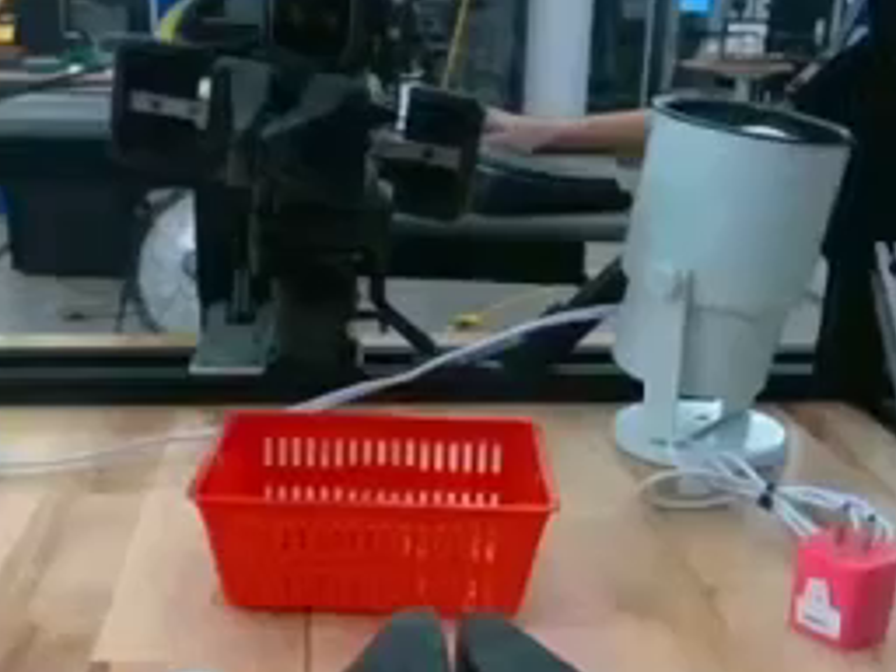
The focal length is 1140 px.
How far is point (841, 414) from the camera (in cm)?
75.3
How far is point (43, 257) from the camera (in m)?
3.315
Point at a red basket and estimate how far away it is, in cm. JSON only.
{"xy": [379, 516], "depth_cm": 49.1}
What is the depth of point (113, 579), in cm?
54.0
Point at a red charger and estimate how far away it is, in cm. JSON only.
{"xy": [845, 568], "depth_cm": 47.5}
